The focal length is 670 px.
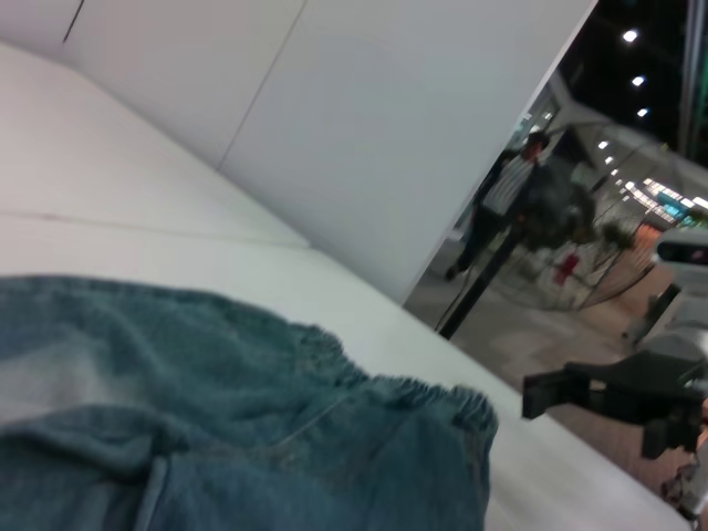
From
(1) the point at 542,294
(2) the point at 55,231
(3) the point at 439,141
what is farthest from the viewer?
(1) the point at 542,294

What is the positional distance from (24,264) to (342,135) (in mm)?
629

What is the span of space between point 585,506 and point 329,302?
1.093 ft

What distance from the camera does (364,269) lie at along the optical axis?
1.008m

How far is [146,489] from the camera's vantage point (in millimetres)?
287

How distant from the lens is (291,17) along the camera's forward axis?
1065mm

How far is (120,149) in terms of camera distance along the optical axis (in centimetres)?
88.7

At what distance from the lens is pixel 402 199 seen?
0.988 m

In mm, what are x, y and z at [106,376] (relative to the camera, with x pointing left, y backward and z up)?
(136, -386, -61)

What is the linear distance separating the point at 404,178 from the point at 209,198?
283mm

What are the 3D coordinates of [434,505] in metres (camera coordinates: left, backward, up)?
(-0.055, -0.426, -0.148)

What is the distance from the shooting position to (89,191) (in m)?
0.674

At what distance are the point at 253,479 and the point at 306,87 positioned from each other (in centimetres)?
80.9

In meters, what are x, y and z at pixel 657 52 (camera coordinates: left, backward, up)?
(-2.381, -5.212, 1.662)

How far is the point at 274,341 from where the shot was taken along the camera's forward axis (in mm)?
546

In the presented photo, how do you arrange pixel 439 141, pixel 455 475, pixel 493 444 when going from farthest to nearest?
pixel 439 141 > pixel 493 444 > pixel 455 475

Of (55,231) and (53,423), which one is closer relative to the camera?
(53,423)

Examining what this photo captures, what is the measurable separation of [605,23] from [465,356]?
4.975m

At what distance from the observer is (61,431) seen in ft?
0.921

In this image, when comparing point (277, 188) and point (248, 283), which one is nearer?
point (248, 283)

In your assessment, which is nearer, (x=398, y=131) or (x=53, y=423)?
(x=53, y=423)

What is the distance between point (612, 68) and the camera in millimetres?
5352

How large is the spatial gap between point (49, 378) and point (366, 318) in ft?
1.554
